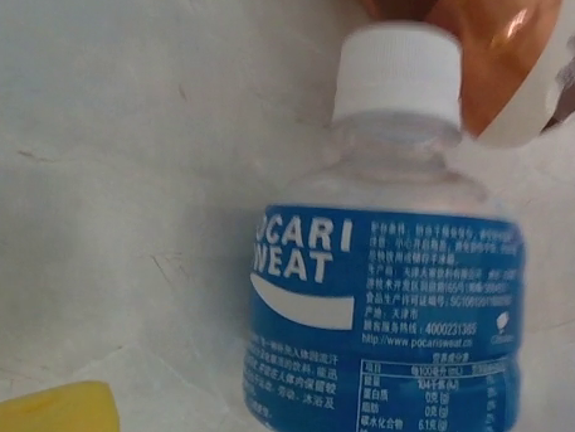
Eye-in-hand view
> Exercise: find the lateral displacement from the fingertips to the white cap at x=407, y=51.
right 0.9 cm
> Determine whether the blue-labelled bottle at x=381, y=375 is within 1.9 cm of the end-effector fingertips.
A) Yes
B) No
A) Yes
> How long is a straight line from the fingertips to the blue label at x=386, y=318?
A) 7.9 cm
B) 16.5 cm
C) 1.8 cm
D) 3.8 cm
C) 1.8 cm
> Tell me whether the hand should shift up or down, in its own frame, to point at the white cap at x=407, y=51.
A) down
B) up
B) up
